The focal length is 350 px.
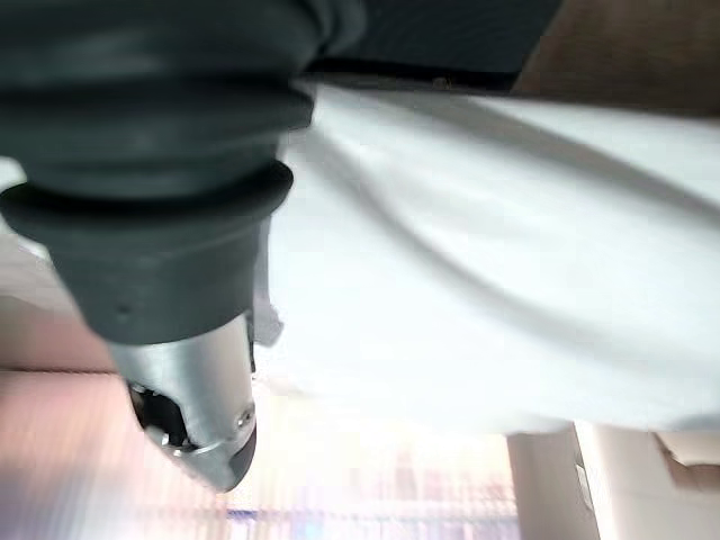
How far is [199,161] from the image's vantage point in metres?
0.113

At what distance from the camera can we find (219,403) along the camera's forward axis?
214 millimetres

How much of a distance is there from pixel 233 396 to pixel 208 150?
6.18 inches

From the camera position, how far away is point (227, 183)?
0.125 metres

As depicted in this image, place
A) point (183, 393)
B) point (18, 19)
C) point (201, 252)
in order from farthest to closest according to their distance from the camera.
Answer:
point (183, 393)
point (201, 252)
point (18, 19)

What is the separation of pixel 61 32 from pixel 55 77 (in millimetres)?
11

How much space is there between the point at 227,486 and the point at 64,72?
26.8 cm

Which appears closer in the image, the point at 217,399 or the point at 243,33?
the point at 243,33

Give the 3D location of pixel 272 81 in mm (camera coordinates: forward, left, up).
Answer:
(118, 23, 68)

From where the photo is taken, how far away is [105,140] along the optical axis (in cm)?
10.0

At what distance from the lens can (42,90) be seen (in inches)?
3.88

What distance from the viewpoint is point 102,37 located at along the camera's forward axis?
0.300ft

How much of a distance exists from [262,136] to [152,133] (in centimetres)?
3.5

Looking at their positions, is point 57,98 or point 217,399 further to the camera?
point 217,399

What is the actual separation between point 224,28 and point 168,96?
0.024 metres

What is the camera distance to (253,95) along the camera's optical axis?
0.369 feet

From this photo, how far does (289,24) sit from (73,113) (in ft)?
0.219

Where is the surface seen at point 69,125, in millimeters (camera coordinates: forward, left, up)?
(97, 75, 44)

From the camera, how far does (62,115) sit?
97 millimetres

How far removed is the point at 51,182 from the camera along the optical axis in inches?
4.53

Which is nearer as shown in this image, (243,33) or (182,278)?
(243,33)

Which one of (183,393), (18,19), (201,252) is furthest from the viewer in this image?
(183,393)

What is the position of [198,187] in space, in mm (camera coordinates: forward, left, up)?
(119, 48, 33)
